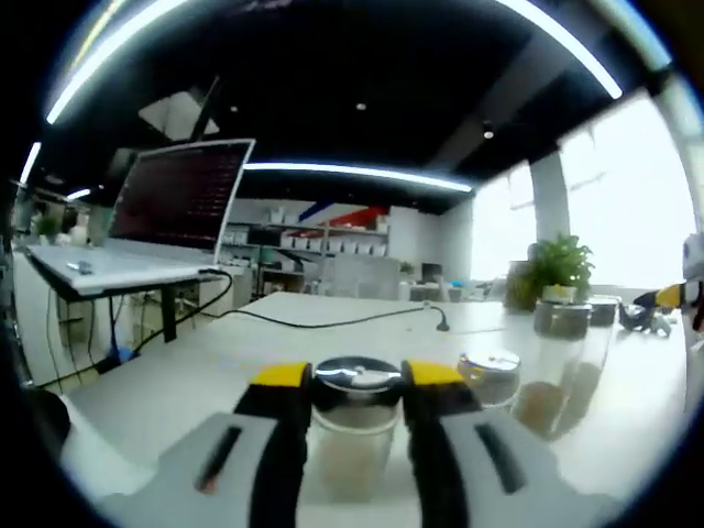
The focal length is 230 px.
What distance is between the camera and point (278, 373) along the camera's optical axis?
3.51 inches

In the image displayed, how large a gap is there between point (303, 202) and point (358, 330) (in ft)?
16.946

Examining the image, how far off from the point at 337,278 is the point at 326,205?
13.601 feet

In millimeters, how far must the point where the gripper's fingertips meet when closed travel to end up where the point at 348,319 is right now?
507

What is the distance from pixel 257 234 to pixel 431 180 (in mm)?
3123

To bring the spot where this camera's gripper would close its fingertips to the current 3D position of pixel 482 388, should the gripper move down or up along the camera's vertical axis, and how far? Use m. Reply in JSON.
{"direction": "down", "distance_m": 0.024}

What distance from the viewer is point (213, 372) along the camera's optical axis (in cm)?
21.2

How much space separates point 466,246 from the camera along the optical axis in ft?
14.077

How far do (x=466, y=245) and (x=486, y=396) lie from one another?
4.723 meters

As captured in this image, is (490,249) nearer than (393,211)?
Yes

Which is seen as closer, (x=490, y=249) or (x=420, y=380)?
(x=420, y=380)

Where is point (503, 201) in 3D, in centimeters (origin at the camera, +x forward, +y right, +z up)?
(317.6, 241.4, 98.4)

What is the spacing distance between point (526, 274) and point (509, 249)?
2680mm

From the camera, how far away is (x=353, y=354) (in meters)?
0.354

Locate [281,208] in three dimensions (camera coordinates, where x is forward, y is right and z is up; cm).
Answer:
(503.4, -178.4, 122.2)

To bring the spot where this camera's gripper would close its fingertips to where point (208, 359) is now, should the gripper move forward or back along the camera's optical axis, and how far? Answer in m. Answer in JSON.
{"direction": "forward", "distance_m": 0.117}

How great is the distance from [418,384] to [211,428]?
7.7cm

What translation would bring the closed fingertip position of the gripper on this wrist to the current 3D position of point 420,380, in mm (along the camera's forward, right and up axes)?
(-43, 28, 3)

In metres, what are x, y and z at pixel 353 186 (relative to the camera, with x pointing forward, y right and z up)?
(5.059, -0.097, 1.704)

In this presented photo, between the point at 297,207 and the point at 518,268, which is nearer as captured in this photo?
the point at 518,268

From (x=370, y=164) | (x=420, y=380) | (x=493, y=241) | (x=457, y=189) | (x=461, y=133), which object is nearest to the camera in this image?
(x=420, y=380)

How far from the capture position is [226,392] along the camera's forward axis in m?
0.180

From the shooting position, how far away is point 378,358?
34.6cm

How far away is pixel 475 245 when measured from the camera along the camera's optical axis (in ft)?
13.106

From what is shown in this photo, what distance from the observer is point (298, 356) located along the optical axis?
31.8 centimetres

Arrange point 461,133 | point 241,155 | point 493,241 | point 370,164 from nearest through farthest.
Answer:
1. point 241,155
2. point 461,133
3. point 493,241
4. point 370,164

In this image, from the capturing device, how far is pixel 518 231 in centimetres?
279.7
